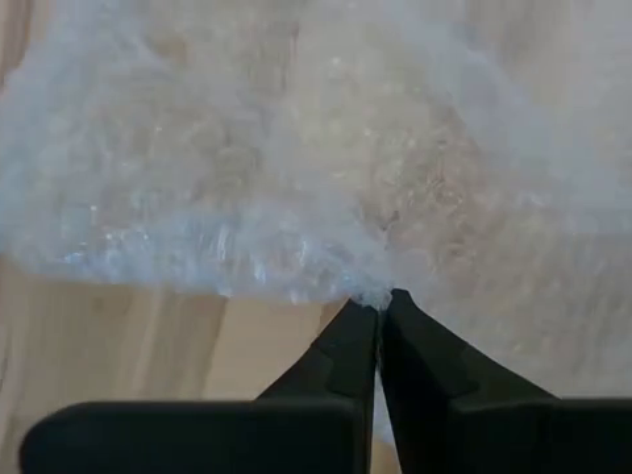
(1) Which one is deeper in the image, the surface at 103,191 or the surface at 364,328?
Solution: the surface at 103,191
(2) How far from the surface at 49,49 is the surface at 364,328? [centimeters]
Solution: 19.4 cm
(3) The surface at 58,34 is how far from the camera? [centimeters]
Solution: 19.1 cm
(4) Length of the straight line joining the surface at 435,103 and the surface at 470,208? [centimeters]
Solution: 5.3 cm
(5) Which is closer to the camera if you compare the surface at 448,369 and the surface at 470,208?
Solution: the surface at 448,369
(6) Report the depth value at the surface at 435,103. [centimeters]
Solution: 19.9 cm
(7) Checking: how far is the surface at 448,369 from the surface at 58,34? [centimeters]
Solution: 21.2 cm
(8) Range to the surface at 49,49? [centimeters]
Solution: 19.1 cm
